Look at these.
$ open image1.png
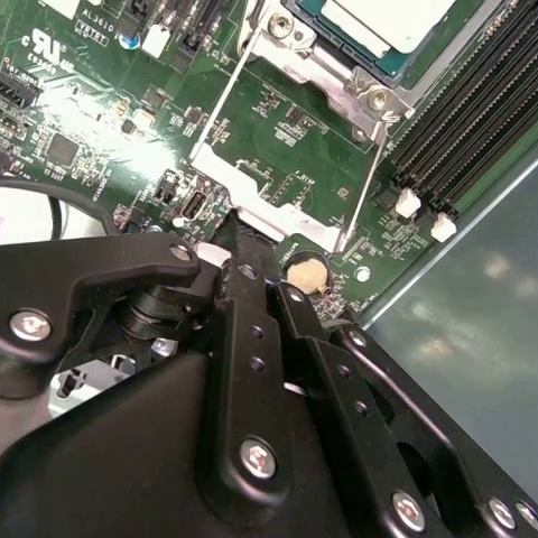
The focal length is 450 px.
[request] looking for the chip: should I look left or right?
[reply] left
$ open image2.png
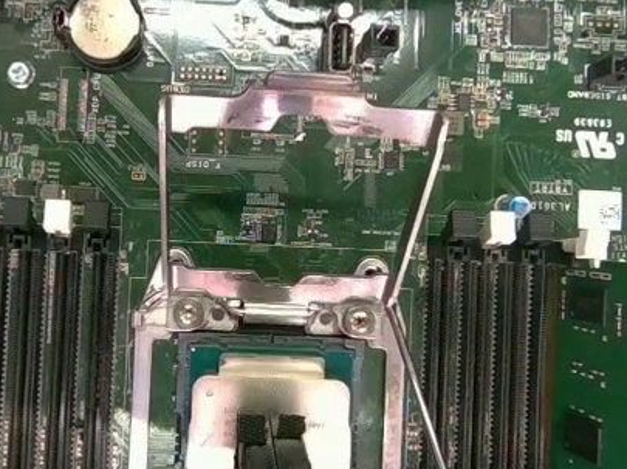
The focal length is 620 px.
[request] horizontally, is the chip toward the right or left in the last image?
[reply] right
